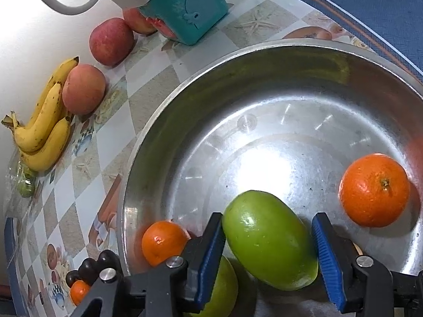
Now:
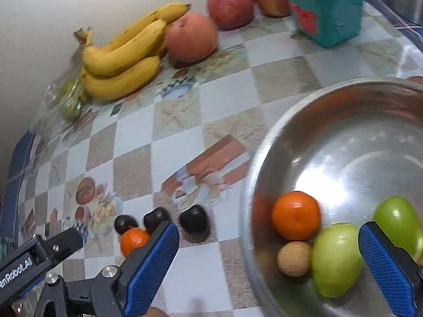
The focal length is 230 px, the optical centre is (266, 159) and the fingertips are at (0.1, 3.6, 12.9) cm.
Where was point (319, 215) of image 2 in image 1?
[183, 244]
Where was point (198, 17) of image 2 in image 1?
[79, 69]
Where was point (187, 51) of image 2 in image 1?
[79, 106]
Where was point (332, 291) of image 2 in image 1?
out of view
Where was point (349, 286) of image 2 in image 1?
[231, 307]
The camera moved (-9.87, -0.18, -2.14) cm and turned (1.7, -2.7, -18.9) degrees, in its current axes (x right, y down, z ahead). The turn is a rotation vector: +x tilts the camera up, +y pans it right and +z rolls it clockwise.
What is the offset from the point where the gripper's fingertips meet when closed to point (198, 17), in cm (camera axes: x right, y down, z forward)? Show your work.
Same point in image 1: (79, 69)
Lens distortion: too large to triangulate
Depth ≈ 24.3 cm
Right of the camera ≈ -8.8 cm
Down from the camera ≈ -18.3 cm
Offset = (right, down, depth) - fingertips = (-8.8, -18.3, 24.3) - (0.1, 3.6, 12.9) = (-8.9, -21.9, 11.4) cm
Is that point where the fingertips would close? no
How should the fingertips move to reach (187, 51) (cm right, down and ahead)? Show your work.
Same point in image 1: (79, 106)
Lens distortion: too large to triangulate
Depth ≈ 25.4 cm
Right of the camera ≈ -10.0 cm
Down from the camera ≈ -13.6 cm
Offset = (right, down, depth) - fingertips = (-10.0, -13.6, 25.4) - (0.1, 3.6, 12.9) = (-10.1, -17.2, 12.5) cm
Is that point where the fingertips would close? no
